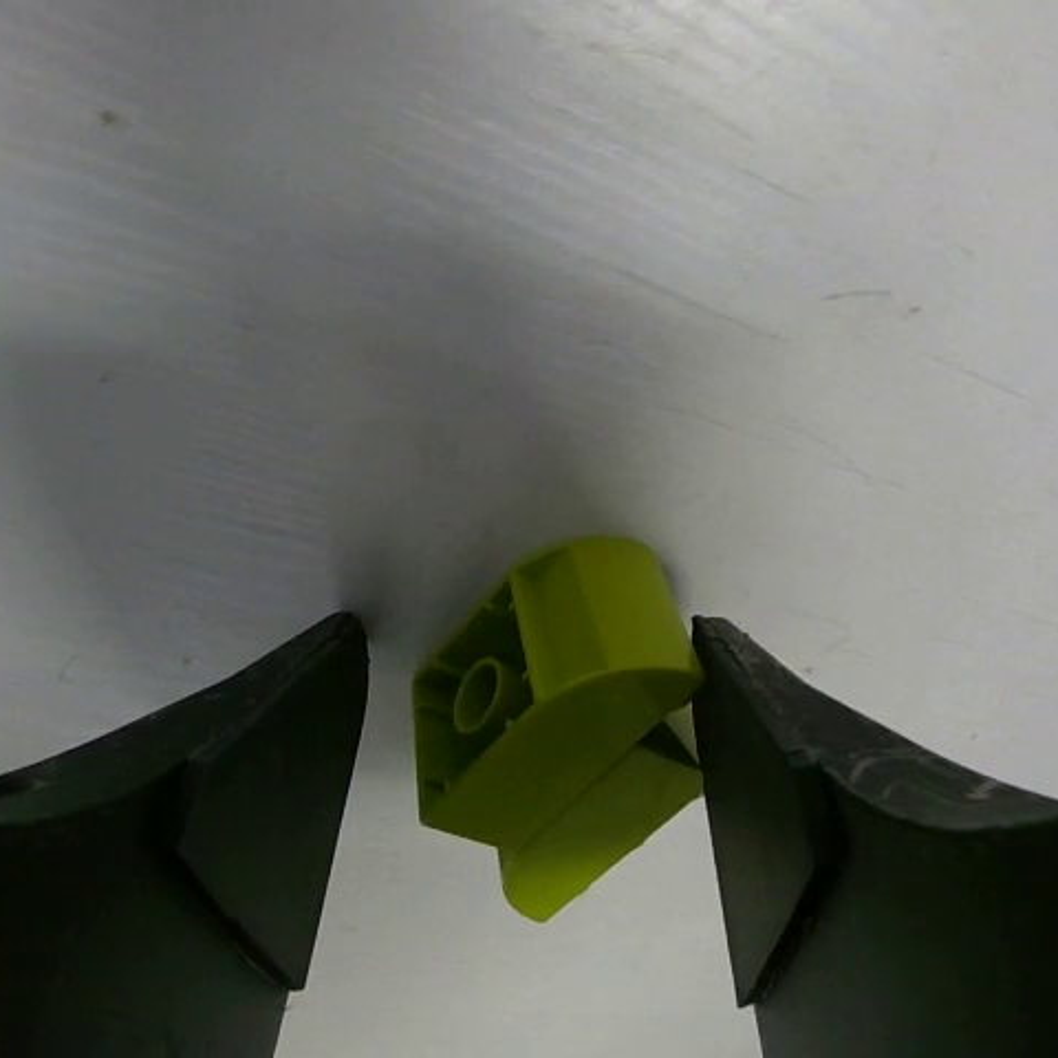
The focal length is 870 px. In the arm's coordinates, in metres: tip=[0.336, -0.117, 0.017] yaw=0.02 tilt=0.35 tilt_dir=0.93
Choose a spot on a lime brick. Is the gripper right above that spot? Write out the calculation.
Lime brick: pixel (552, 693)
Spot straight below the gripper: (525, 634)
Offset right in the picture ≈ 0.000 m
Offset up in the picture ≈ 0.011 m (measured parallel to the ground, though from here the point appears below the landing spot)
Picture right, in the arm's axes = (cos(yaw), sin(yaw)) = (cos(0.02), sin(0.02)) = (1.000, 0.020)
Picture up, in the arm's axes = (-sin(yaw), cos(yaw)) = (-0.020, 1.000)
Move = offset right × picture right + offset up × picture up = 0.000 × (1.000, 0.020) + 0.011 × (-0.020, 1.000) = (0.000, 0.011) m
New position = tip + move = (0.336, -0.117) + (0.000, 0.011) = (0.336, -0.106) m
Distance to move = √(0.000² + 0.011²) = 0.011 m
Lined up (within 0.02 m)? 0.011 < 0.02, so yes
